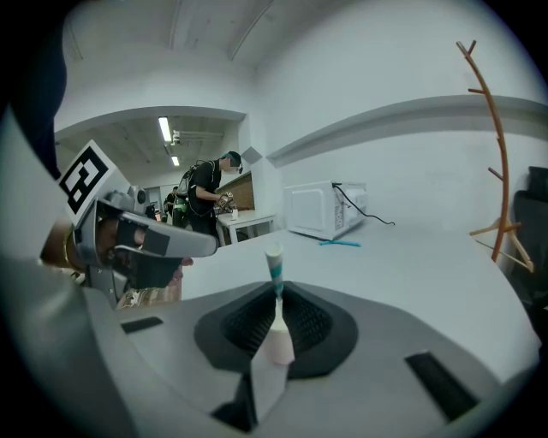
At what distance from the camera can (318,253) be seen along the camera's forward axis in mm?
443

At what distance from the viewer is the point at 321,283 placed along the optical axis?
286 millimetres

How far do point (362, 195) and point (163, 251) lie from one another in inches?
29.97

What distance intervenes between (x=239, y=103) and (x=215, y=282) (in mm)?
2041

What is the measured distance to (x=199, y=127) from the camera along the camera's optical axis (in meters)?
3.058

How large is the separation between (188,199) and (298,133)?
1.311 meters

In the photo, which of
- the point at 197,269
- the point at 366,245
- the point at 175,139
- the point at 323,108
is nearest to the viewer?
the point at 197,269

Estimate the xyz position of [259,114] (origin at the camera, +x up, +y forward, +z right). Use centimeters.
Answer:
(138.9, 145.7, -22.6)

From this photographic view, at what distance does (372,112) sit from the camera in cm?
57.9

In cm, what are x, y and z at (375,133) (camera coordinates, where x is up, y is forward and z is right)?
(59.3, 68.7, 69.7)

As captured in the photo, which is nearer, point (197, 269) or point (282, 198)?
point (197, 269)

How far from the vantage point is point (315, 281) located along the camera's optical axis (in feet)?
0.983

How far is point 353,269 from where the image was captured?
317 mm

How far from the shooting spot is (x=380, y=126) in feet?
2.101

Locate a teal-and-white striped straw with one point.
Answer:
(274, 267)

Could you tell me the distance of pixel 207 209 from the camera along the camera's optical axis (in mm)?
1351

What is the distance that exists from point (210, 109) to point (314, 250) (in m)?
1.954

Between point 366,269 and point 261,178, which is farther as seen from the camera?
point 261,178
